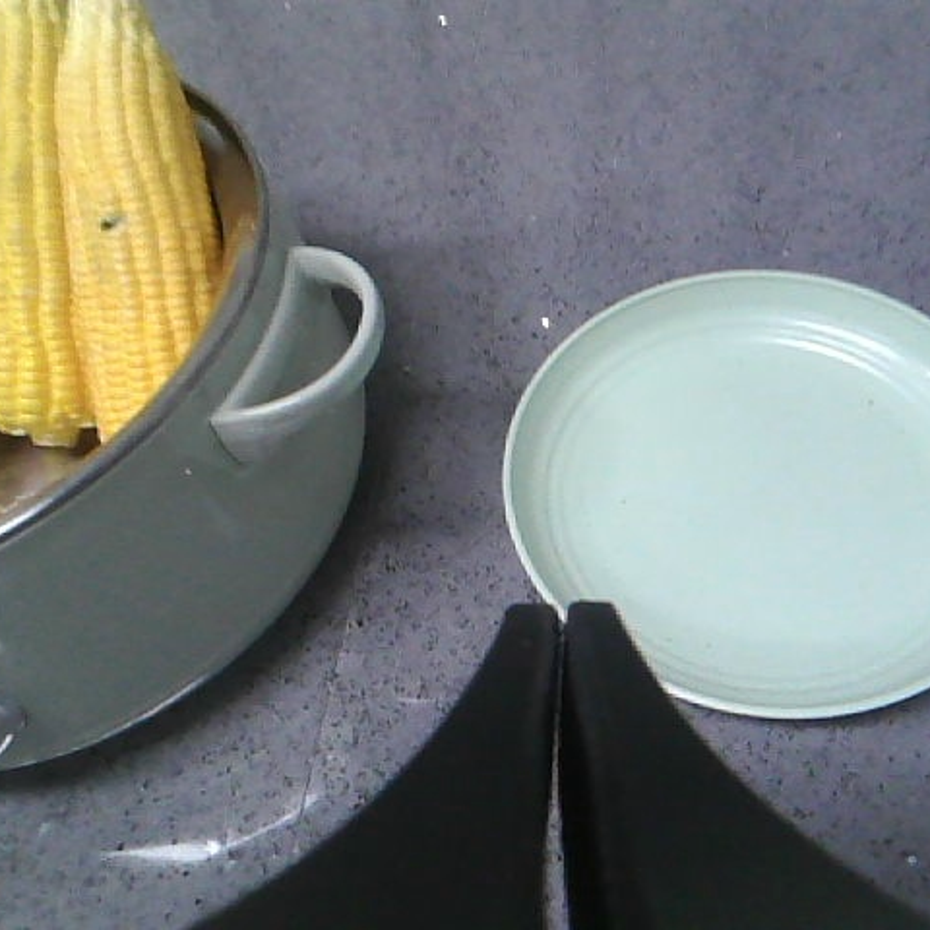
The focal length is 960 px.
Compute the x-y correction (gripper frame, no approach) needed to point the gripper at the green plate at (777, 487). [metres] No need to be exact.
right: 0.09; down: 0.08
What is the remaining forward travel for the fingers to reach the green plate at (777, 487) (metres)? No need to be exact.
0.24
